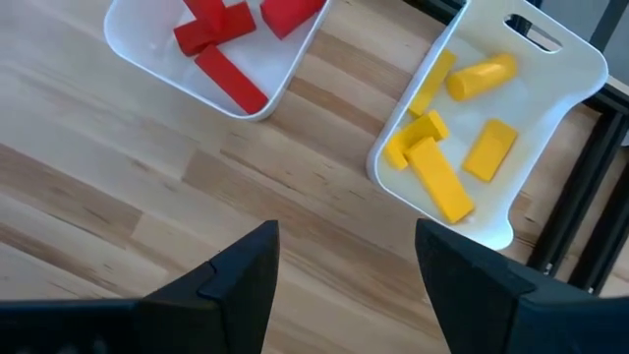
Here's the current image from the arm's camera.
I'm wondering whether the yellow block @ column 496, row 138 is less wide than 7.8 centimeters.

Yes.

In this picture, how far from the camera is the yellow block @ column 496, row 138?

Its depth is about 34.3 centimeters.

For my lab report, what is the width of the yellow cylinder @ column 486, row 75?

roughly 2.9 centimeters

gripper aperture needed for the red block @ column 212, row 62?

I'd estimate 2.4 centimeters.

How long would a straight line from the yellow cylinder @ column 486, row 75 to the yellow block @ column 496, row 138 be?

About 6.8 centimeters, straight-line.

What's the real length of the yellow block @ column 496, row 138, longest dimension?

Best guess, 6.4 centimeters.

